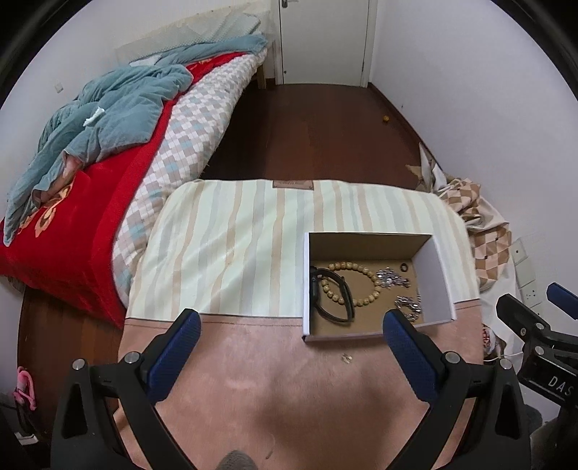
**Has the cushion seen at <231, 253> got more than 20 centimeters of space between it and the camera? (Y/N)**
Y

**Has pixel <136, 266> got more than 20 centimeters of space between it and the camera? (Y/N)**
Y

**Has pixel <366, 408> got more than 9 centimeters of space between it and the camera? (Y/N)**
Y

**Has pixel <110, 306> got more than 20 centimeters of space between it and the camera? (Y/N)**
Y

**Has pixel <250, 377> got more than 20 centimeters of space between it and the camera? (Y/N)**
Y

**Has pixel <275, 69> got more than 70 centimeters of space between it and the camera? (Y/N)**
Y

